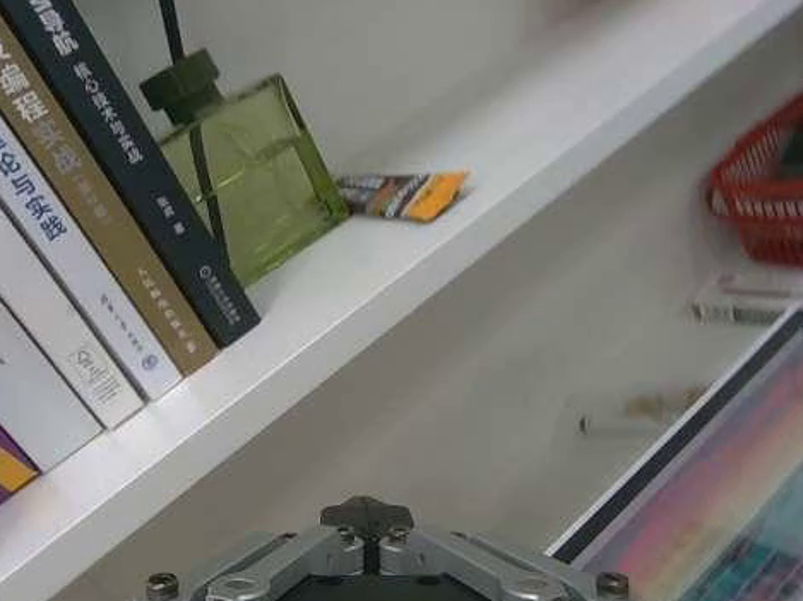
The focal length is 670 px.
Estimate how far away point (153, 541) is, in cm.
50.1
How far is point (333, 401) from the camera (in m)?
0.562
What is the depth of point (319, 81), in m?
0.505
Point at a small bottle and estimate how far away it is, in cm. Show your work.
Pixel: (245, 156)
Endpoints: (188, 57), (300, 247)
Apparent span = √((300 - 188)² + (247 - 57)²) = 221 px
True span ≈ 11.2 cm
Distance = focal length × true span / apparent span = 670 × 11.2 / 221 = 34.0 cm
